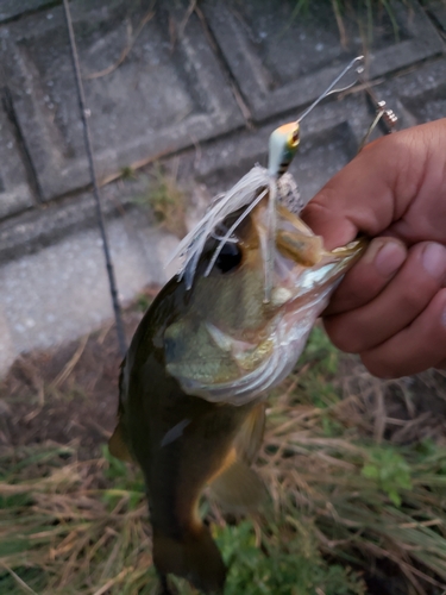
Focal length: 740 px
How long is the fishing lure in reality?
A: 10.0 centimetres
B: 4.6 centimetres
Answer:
A: 10.0 centimetres
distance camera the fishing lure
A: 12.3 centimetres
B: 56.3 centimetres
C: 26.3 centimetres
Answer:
C: 26.3 centimetres
